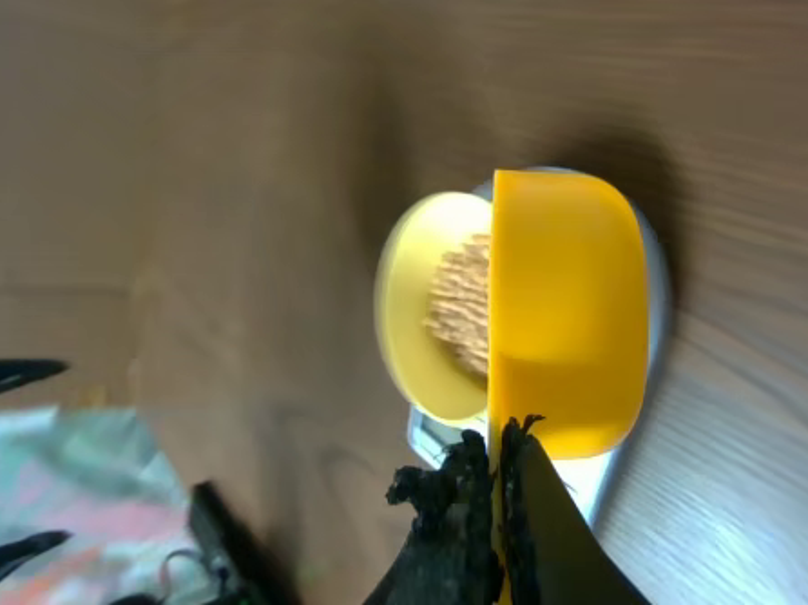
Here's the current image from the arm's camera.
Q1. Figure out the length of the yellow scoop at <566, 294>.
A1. About 59 millimetres

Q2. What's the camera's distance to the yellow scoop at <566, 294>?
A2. About 114 millimetres

